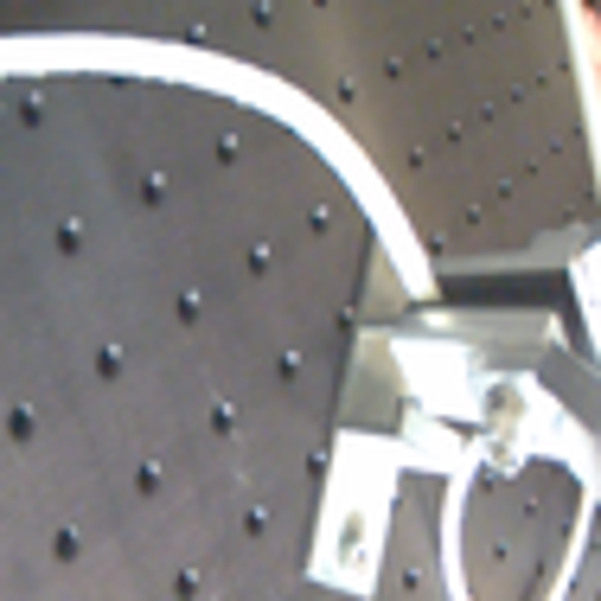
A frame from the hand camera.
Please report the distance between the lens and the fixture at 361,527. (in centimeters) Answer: 20.5 cm.
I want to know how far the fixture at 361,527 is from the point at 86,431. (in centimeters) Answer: 9.1 cm.
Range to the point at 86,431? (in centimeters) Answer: 15.4 cm.
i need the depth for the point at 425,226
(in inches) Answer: 9.2 in.
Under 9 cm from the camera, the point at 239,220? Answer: No.
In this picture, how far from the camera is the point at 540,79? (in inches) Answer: 11.5 in.
